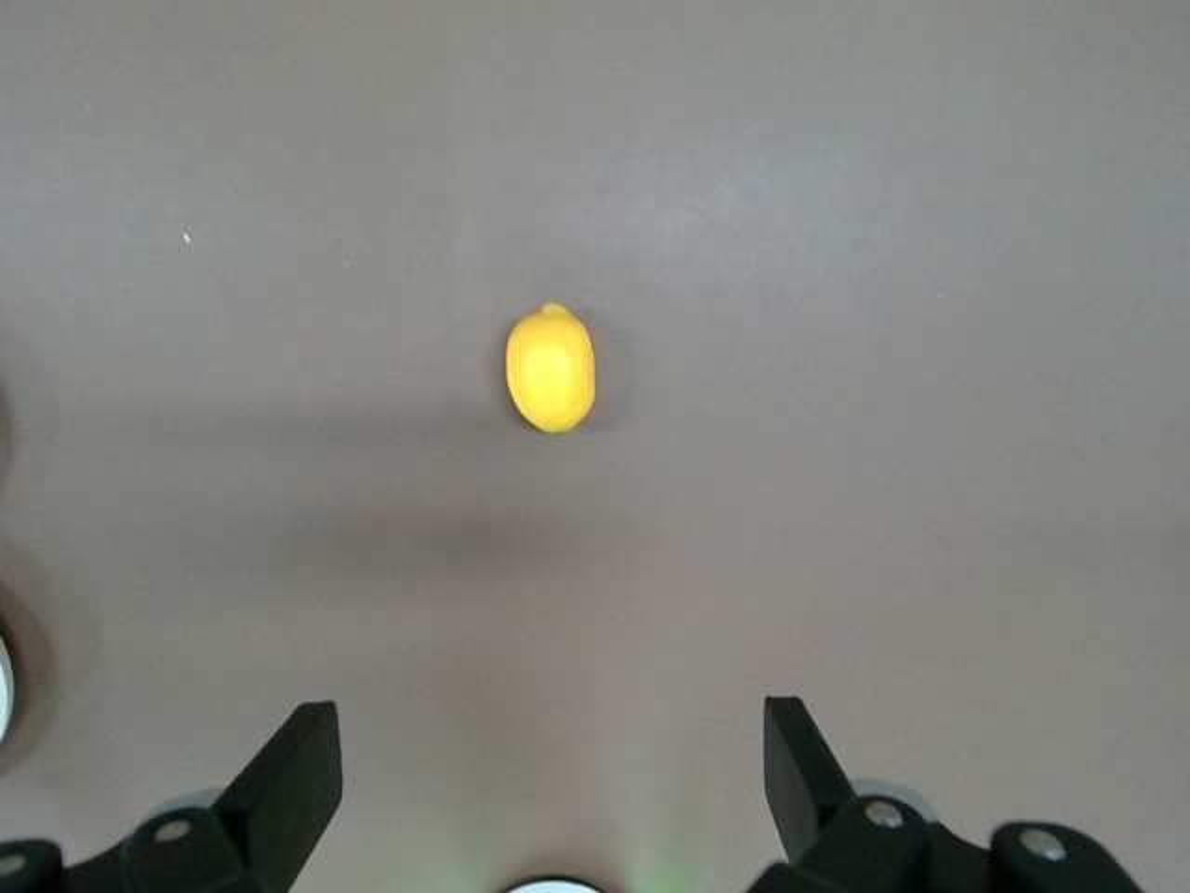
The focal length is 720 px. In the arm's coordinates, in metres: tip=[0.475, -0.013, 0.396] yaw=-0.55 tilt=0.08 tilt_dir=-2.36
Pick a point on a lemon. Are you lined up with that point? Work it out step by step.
Lemon: at (551, 354)
Where the gripper would land: (590, 426)
Offset right in the image ≈ -0.024 m
Offset up in the image ≈ 0.059 m
Image right, in the arm's axes = (cos(yaw), sin(yaw)) = (cos(-0.55), sin(-0.55)) = (0.853, -0.523)
Image up, in the arm's axes = (-sin(yaw), cos(yaw)) = (0.523, 0.853)
Move = offset right × image right + offset up × image up = -0.024 × (0.853, -0.523) + 0.059 × (0.523, 0.853) = (0.010, 0.063) m
Target = tip + move = (0.475, -0.013) + (0.010, 0.063) = (0.485, 0.050) m
Length of the move = √(0.010² + 0.063²) = 0.064 m
Lined up (within 0.02 m)? 0.064 ≥ 0.02, so no
